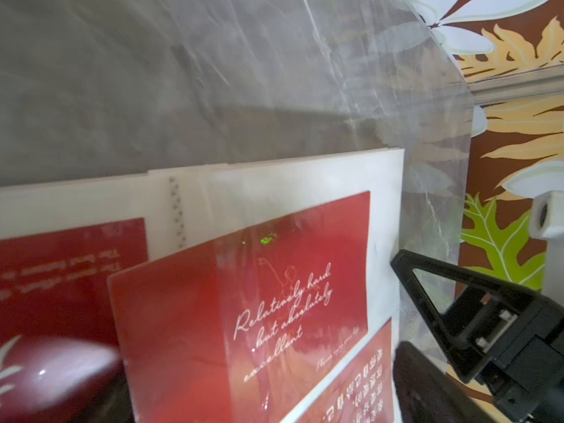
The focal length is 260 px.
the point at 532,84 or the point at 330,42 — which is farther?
the point at 532,84

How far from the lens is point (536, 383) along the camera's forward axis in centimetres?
15.2

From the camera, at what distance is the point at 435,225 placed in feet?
1.170

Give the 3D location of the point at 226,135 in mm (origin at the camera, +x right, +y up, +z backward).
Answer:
(-26, 33, -122)

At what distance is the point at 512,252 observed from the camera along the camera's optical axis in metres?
0.462

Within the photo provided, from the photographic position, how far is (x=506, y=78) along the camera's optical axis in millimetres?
440

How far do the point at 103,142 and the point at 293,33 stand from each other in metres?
0.112

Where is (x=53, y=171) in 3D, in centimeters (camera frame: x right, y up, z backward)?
(-7.0, 1.2, -8.0)

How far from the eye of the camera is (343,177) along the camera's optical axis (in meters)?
0.156

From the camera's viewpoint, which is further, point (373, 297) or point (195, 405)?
point (373, 297)

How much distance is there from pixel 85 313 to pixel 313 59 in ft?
0.524

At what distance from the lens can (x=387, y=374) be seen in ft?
0.722

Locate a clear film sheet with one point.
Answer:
[373, 78]

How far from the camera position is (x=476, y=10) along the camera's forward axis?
29.8 centimetres

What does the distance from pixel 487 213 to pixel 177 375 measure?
1.873ft

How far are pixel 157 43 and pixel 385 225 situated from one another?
0.578 ft

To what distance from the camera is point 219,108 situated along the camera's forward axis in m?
0.118

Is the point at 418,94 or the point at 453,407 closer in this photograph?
the point at 453,407
